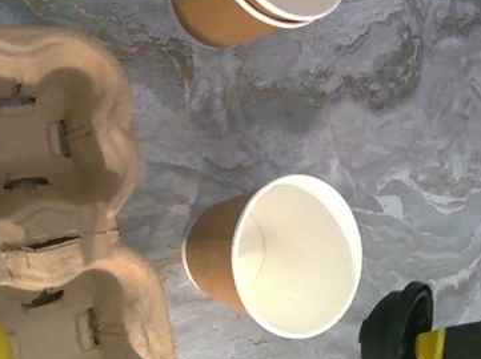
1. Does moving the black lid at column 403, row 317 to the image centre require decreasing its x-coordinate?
yes
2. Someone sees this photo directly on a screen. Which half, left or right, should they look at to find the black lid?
right
